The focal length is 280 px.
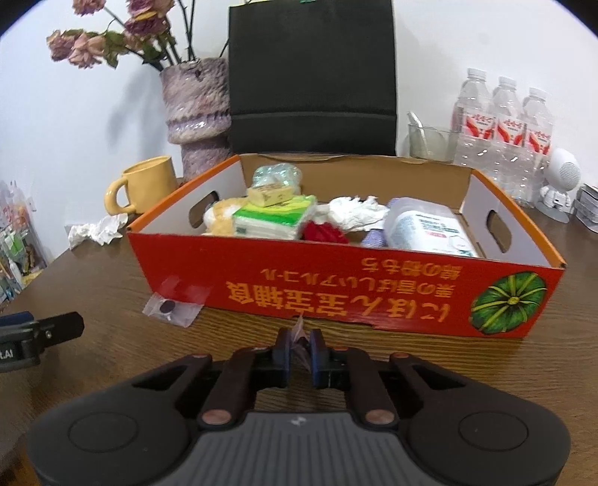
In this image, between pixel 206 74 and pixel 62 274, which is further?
pixel 206 74

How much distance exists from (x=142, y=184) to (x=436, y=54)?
0.546 m

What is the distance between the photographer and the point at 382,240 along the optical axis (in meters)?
0.246

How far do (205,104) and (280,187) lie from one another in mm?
300

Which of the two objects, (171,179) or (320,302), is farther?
(171,179)

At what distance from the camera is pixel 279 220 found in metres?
0.192

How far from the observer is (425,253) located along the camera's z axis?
0.469ft

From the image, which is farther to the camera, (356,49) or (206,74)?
(206,74)

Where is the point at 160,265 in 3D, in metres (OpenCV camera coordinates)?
(-0.110, -0.003, 0.201)

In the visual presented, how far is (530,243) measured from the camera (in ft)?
0.553

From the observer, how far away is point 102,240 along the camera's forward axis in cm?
33.2

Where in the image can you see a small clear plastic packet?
[299, 333]

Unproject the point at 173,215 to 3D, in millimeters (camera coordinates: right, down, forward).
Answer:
(-122, -52, 247)

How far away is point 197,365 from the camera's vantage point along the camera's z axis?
0.079 metres

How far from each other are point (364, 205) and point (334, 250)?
13.0 centimetres

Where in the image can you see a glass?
(430, 140)

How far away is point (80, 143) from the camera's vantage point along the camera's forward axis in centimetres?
62.5

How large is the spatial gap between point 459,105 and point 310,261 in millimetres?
416

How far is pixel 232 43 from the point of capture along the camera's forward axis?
315mm
